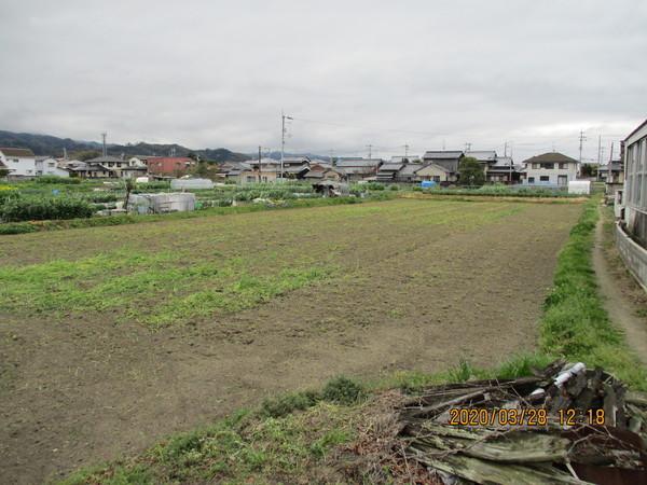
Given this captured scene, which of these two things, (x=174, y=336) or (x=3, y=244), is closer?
(x=174, y=336)

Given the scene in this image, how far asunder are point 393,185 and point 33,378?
50299mm

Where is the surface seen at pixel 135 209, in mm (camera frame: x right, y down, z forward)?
(-9580, -1675, 23438)

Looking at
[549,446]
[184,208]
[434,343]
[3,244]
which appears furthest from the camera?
[184,208]

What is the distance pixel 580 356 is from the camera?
505cm

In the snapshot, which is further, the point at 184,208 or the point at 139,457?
the point at 184,208

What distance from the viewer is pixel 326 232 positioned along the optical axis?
17.6 meters

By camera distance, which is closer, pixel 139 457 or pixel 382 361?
pixel 139 457

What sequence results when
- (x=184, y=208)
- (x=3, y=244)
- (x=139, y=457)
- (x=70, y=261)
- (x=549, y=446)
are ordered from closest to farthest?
(x=549, y=446)
(x=139, y=457)
(x=70, y=261)
(x=3, y=244)
(x=184, y=208)

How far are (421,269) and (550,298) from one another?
3.34m

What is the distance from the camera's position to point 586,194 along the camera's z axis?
44.2 meters

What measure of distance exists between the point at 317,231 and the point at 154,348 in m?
12.6

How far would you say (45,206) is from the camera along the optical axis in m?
19.6

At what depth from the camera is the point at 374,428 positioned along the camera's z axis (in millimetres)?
3207

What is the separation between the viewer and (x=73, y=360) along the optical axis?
17.1ft

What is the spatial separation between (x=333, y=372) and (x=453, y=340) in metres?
1.88

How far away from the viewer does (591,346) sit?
210 inches

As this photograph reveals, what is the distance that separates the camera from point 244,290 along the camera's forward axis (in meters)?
8.31

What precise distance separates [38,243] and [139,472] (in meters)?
14.0

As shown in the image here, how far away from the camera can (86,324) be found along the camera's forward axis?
6.45m

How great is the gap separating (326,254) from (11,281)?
23.3 ft

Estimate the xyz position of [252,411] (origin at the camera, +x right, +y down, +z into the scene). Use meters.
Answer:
(-0.59, 1.42, 3.87)

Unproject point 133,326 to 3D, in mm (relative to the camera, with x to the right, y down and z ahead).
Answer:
(-2634, 1157, 6371)
